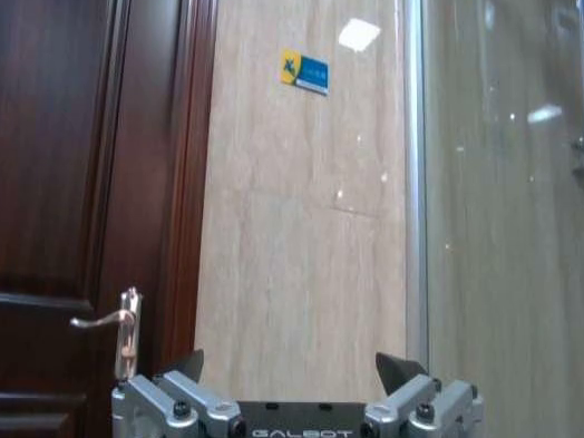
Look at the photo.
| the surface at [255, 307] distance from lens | 71.6 centimetres |
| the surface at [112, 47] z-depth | 78.0 centimetres |
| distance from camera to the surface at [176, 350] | 63.0 centimetres |
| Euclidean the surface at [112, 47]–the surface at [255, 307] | 52.8 centimetres |
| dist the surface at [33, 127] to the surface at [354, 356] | 75.0 centimetres |
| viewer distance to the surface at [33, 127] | 69.9 centimetres |
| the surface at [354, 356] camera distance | 77.8 centimetres |
